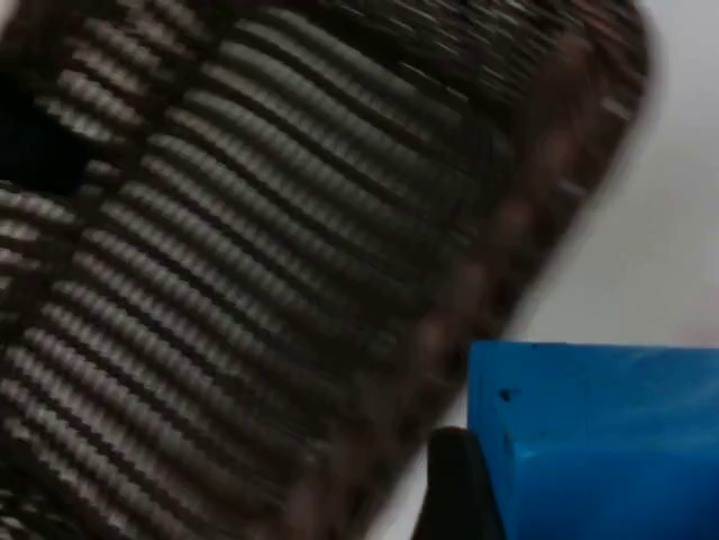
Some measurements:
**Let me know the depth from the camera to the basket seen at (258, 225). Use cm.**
41.0 cm

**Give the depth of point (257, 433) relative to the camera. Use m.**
0.374 m

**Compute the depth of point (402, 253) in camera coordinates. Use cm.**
38.8 cm

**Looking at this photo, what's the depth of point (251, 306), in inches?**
15.6 in

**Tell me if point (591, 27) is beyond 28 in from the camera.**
no

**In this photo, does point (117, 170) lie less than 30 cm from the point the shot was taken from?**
no

